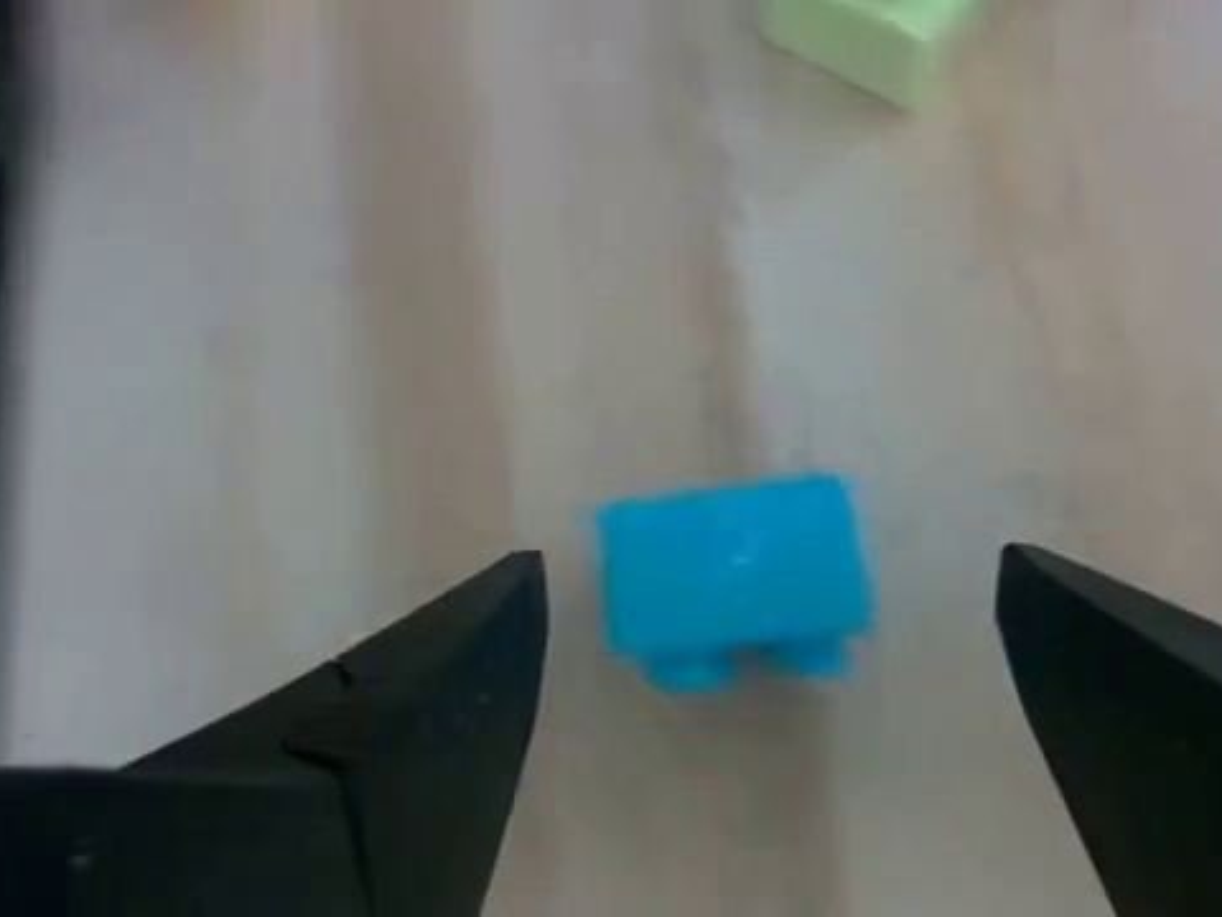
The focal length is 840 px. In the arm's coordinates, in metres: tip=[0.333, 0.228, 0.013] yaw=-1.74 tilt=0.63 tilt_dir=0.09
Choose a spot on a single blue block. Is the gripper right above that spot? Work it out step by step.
Single blue block: pixel (737, 579)
Going straight down, the gripper lands at: (793, 598)
Offset right in the picture ~ -0.006 m
Offset up in the picture ~ 0.002 m
Picture right, in the arm's axes = (cos(yaw), sin(yaw)) = (cos(-1.74), sin(-1.74)) = (-0.168, -0.986)
Picture up, in the arm's axes = (-sin(yaw), cos(yaw)) = (0.986, -0.168)
Move = offset right * picture right + offset up * picture up = -0.006 * (-0.168, -0.986) + 0.002 * (0.986, -0.168) = (0.003, 0.006) m
Goal = tip + move = (0.333, 0.228) + (0.003, 0.006) = (0.336, 0.234) m
Length of the move = sqrt(0.003**2 + 0.006**2) = 0.007 m
Lined up (within 0.02 m)? 0.007 < 0.02, so yes
